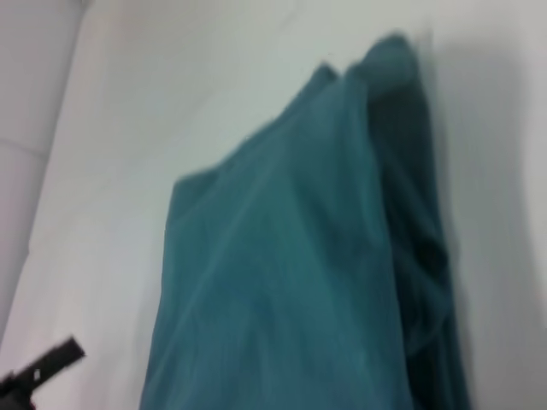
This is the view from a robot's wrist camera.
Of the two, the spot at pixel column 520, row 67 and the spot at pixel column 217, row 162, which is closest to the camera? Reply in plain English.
Going with the spot at pixel column 520, row 67.

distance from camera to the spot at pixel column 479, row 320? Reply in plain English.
0.244 metres.

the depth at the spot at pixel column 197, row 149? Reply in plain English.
0.539 metres or so.

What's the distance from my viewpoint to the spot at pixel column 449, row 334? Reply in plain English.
Depth: 0.252 metres.

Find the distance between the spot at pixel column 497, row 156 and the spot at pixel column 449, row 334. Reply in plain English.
That's roughly 0.092 metres.

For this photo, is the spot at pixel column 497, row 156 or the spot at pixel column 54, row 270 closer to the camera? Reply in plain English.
That would be the spot at pixel column 497, row 156.

